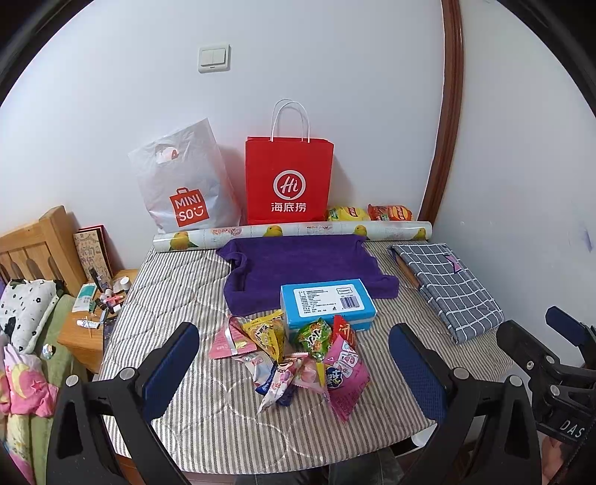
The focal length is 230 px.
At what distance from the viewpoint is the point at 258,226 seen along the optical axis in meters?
0.59

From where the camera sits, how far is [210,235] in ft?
1.83

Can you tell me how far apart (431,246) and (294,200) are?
1.460 ft

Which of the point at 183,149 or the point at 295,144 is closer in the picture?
the point at 183,149

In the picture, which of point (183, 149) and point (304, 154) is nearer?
point (183, 149)

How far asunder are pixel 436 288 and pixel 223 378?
1.575ft

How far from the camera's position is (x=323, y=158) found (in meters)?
0.55

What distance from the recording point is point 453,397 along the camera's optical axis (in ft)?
0.18

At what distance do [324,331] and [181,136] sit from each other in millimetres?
480

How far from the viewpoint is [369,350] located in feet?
1.20

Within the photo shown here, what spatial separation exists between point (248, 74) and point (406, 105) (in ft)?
1.70

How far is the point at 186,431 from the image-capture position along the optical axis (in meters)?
0.23

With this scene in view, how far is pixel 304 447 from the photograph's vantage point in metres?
0.23

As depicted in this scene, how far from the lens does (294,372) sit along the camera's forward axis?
29.0 centimetres

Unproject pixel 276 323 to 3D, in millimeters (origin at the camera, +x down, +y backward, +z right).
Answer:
(93, -322, -26)

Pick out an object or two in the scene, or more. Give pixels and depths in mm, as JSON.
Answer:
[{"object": "blue box", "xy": [327, 303], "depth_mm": 378}]

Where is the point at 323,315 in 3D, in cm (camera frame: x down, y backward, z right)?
(9.0, -35.9, 4.7)

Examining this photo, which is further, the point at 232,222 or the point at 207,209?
the point at 232,222
